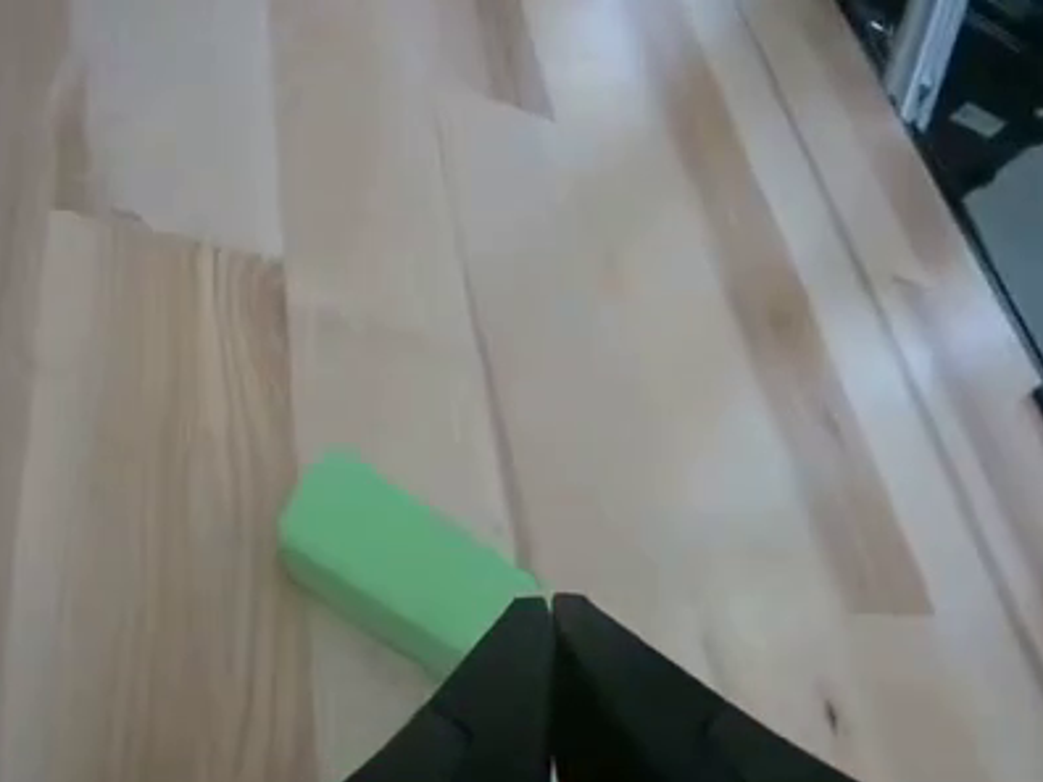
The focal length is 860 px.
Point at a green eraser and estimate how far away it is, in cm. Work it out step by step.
Location: (380, 554)
Edges: (358, 625), (435, 512)
Size in pixels = √((435 - 358)² + (625 - 512)²) = 137 px
True size ≈ 2.4 cm
Depth = focal length · true size / size in pixels = 860 · 2.4 / 137 = 15.1 cm
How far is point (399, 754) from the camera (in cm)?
6.6
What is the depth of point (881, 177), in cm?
36.5
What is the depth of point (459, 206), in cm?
21.2
